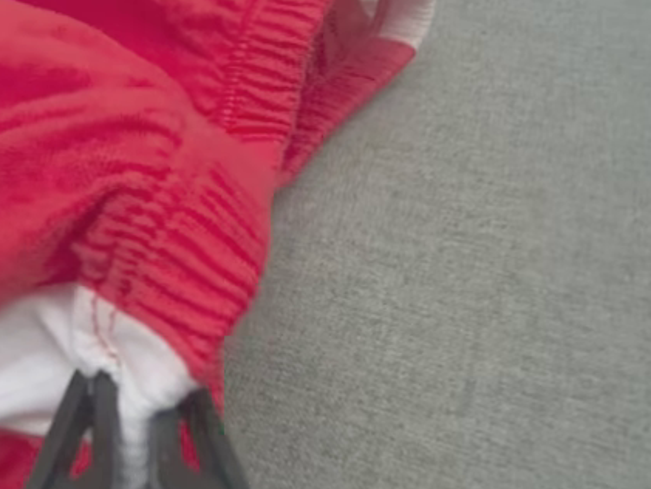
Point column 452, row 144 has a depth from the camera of 21 cm.
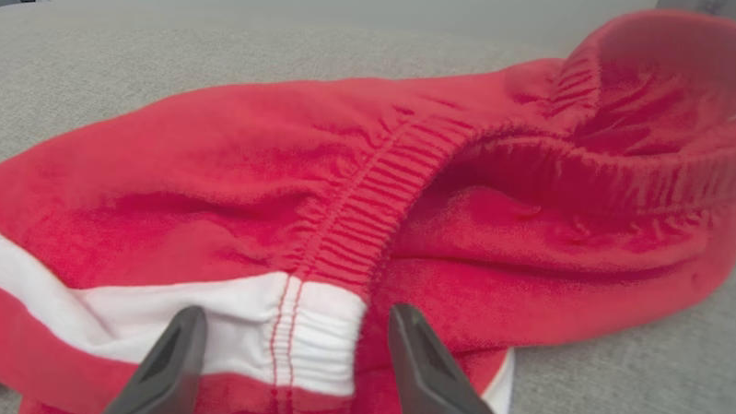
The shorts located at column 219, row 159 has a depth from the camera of 13 cm.
